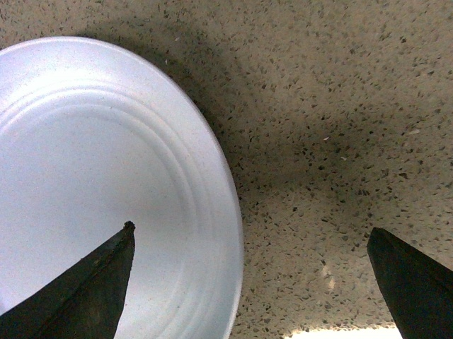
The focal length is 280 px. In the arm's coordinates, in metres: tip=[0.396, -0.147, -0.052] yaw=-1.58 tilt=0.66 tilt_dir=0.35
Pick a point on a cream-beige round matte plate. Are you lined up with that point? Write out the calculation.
Cream-beige round matte plate: at (107, 146)
Spot straight below the gripper: (266, 223)
Gap right in the picture ≈ -0.093 m
Gap up in the picture ≈ 0.042 m
Picture right, in the arm's axes = (cos(yaw), sin(yaw)) = (cos(-1.58), sin(-1.58)) = (-0.009, -1.000)
Picture up, in the arm's axes = (-sin(yaw), cos(yaw)) = (1.000, -0.009)
Move = gap right × picture right + gap up × picture up = -0.093 × (-0.009, -1.000) + 0.042 × (1.000, -0.009) = (0.043, 0.093) m
New position = tip + move = (0.396, -0.147) + (0.043, 0.093) = (0.439, -0.054) m
Length of the move = √(0.043² + 0.093²) = 0.102 m
Lined up (within 0.02 m)? 0.102 ≥ 0.02, so no
